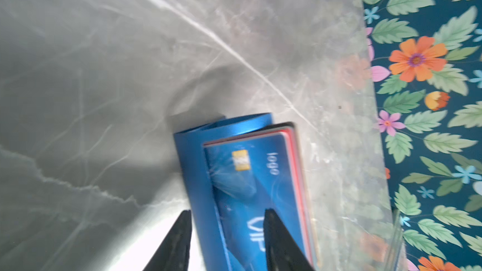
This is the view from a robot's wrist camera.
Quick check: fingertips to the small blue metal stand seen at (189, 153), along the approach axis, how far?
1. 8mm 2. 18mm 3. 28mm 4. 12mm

3.

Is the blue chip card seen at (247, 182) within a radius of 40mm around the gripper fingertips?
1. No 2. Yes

2.

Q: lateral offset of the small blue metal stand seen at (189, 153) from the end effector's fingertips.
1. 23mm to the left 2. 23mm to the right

1.

